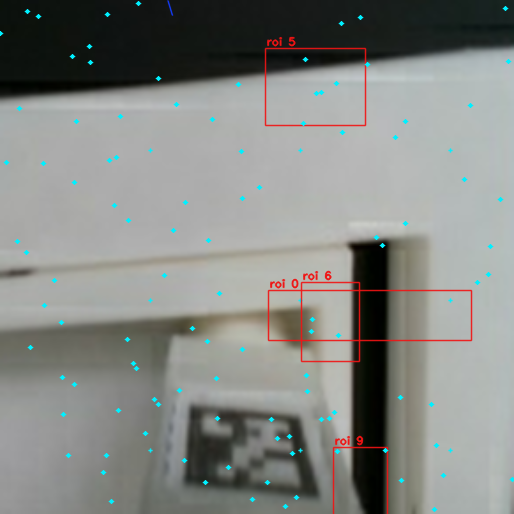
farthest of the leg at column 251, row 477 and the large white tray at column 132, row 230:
large white tray
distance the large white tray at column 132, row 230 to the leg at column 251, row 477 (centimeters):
4.7
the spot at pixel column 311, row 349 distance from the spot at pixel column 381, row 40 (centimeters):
5.1
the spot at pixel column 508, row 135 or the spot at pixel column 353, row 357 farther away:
spot at pixel column 353, row 357
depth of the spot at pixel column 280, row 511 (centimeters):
7.5
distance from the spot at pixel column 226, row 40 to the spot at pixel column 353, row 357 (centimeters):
5.6
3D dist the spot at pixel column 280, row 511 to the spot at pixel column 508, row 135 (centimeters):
7.1
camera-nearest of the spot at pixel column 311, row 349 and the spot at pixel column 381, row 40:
spot at pixel column 311, row 349
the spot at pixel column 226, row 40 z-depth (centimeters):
13.9
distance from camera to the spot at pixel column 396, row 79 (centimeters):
11.3
